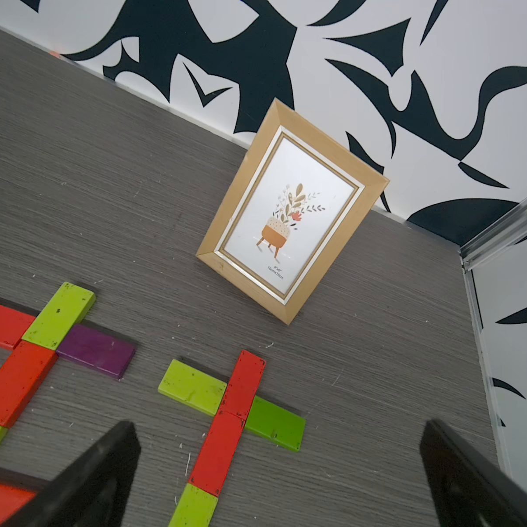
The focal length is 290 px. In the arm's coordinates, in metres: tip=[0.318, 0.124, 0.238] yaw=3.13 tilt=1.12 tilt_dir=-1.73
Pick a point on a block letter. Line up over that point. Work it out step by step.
Block letter: at (235, 411)
Spot straight below the gripper: (215, 474)
Error right in the image ~ 0.012 m
Error up in the image ~ 0.048 m
Image right, in the arm's axes = (cos(yaw), sin(yaw)) = (cos(3.13), sin(3.13)) = (-1.000, 0.012)
Image up, in the arm's axes = (-sin(yaw), cos(yaw)) = (-0.012, -1.000)
Move = error right * image right + error up * image up = 0.012 * (-1.000, 0.012) + 0.048 * (-0.012, -1.000) = (-0.013, -0.048) m
New position = tip + move = (0.318, 0.124) + (-0.013, -0.048) = (0.305, 0.076) m
Length of the move = sqrt((-0.013)**2 + (-0.048)**2) = 0.050 m
Lined up before moving (within 0.02 m)? 0.050 >= 0.02, so no
